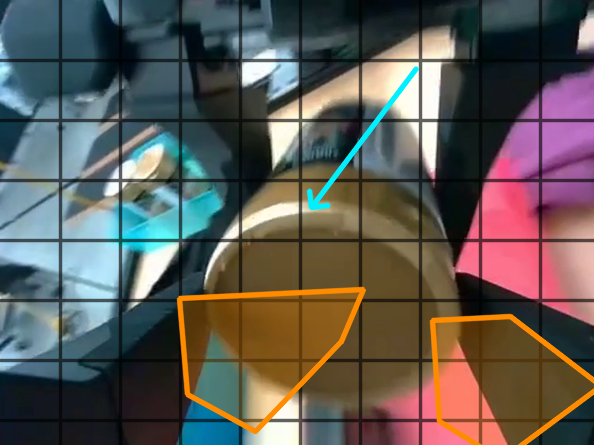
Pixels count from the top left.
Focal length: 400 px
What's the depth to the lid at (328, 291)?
approx. 3.3 in
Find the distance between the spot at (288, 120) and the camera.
approx. 23.0 in
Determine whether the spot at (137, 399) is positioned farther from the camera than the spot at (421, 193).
no
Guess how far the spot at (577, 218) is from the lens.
approx. 12.0 in
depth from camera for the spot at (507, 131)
approx. 4.2 in
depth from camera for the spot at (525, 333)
approx. 3.0 in
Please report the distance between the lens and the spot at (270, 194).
approx. 3.4 in
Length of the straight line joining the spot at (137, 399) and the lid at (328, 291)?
approx. 1.6 in
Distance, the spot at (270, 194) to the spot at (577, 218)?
approx. 12.2 in
